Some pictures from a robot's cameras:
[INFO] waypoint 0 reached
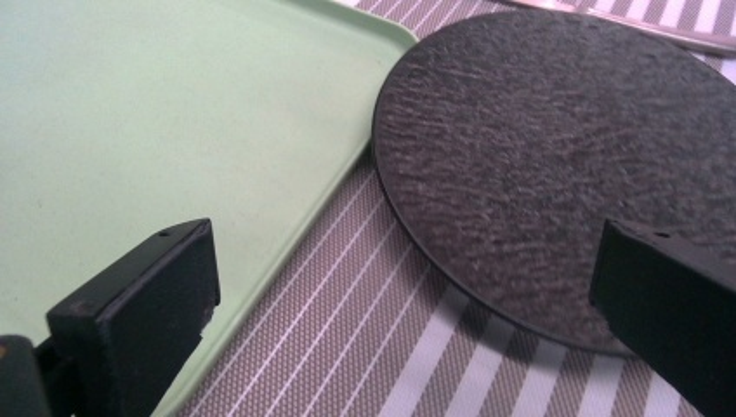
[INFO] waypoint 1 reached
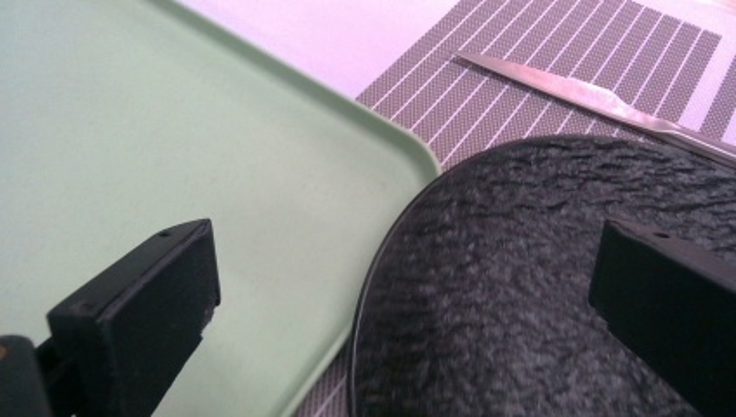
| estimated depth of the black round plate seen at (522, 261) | 0.157 m |
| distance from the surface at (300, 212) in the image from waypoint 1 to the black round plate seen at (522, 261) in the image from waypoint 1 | 0.099 m |
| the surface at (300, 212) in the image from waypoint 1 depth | 0.177 m |
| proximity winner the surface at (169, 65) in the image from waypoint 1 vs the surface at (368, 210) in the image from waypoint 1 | the surface at (368, 210) in the image from waypoint 1 |
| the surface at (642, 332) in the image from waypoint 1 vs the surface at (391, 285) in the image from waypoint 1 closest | the surface at (642, 332) in the image from waypoint 1 |
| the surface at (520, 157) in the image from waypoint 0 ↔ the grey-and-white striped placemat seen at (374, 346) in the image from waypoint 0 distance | 0.123 m |
